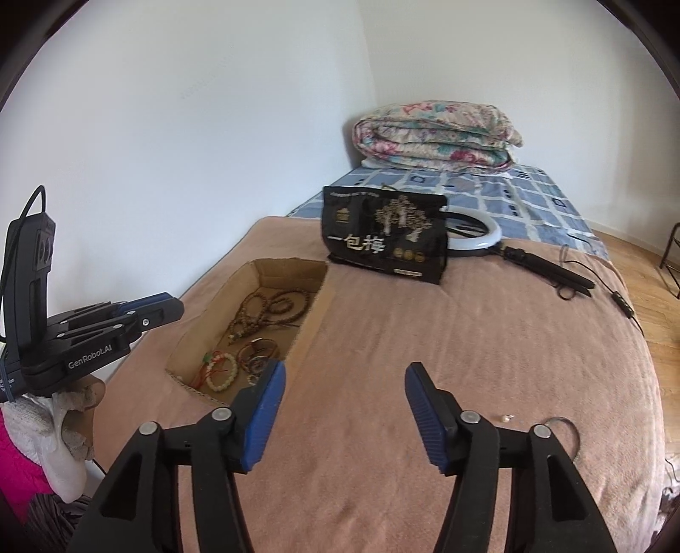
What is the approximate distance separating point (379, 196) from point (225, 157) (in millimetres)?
432

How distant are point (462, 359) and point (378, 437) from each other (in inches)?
5.83

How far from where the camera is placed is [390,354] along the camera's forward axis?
0.34m

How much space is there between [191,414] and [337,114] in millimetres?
1183

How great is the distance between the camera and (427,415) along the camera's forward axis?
8.3 cm

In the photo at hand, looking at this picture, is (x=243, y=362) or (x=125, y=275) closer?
(x=243, y=362)

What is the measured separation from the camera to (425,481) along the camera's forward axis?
0.20m

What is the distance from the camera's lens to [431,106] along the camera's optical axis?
831mm

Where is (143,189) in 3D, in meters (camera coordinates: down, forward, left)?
(-0.218, 0.388, 0.408)

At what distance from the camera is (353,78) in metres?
0.98

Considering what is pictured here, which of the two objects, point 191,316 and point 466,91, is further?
point 466,91

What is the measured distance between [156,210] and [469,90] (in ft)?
5.17

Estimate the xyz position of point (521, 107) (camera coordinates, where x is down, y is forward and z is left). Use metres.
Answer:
(-1.053, 0.911, -1.007)

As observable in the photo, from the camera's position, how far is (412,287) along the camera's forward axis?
431 millimetres

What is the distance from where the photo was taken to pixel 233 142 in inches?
22.11

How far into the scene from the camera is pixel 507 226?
1.893 feet

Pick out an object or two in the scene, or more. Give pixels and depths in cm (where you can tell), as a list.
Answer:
- thin ring (567,429)
- bed blanket (488,340): 32.1 cm
